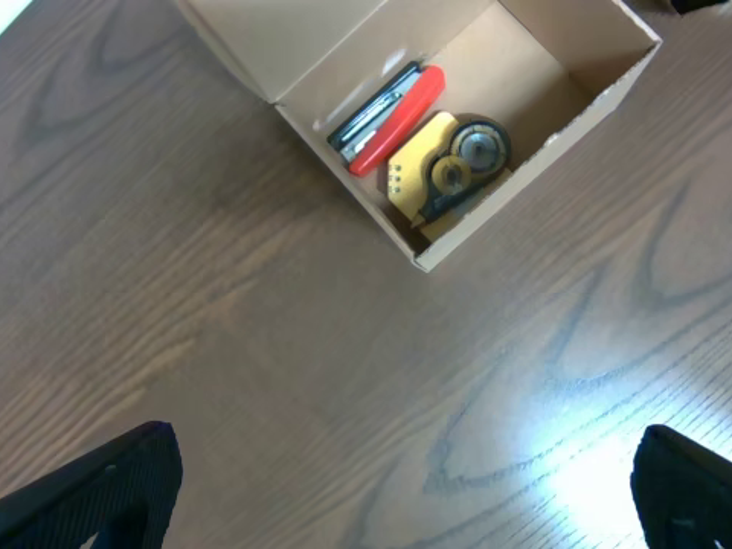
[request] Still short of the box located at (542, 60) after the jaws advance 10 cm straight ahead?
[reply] yes
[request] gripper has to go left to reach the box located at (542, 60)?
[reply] no
